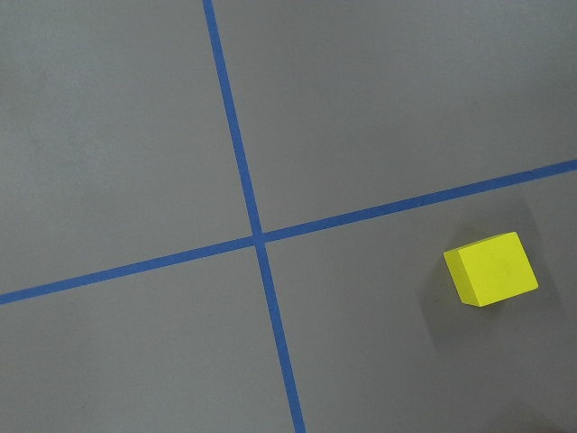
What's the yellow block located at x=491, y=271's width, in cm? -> 6.3 cm
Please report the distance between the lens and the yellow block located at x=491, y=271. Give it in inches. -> 13.6 in
